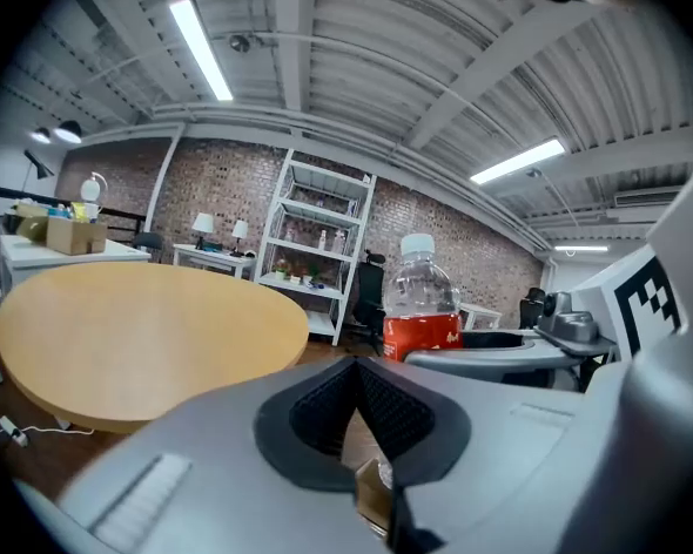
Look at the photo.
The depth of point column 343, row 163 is 2.30 m.
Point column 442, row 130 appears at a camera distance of 1.73 m.
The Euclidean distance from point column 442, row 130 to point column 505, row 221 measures 2.28 m.
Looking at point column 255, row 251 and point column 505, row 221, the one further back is point column 505, row 221.
